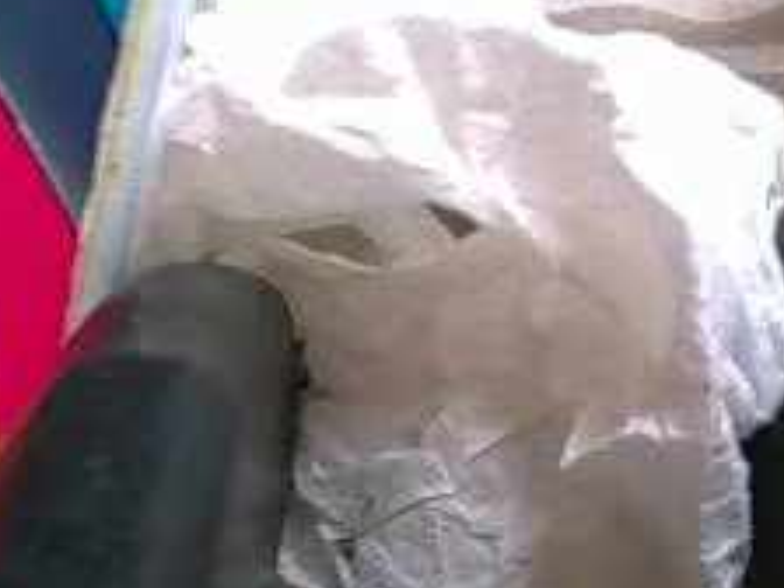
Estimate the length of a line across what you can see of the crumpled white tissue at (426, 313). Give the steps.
Physical span ≈ 4.6 cm
Edge pixels: (143, 245), (782, 399)
Apparent span = sqrt((782 - 143)^2 + (399 - 245)^2) = 657 px
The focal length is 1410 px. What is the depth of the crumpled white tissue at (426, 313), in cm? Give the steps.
Distance from the camera = focal length * physical span / apparent span = 1410 * 4.6 / 657 = 9.9 cm
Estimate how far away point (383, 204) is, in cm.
9.6
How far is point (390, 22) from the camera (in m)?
0.101
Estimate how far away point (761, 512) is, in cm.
8.9
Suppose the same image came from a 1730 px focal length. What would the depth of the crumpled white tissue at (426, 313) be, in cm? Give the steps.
Distance from the camera = focal length * physical span / apparent span = 1730 * 4.6 / 657 = 12.1 cm
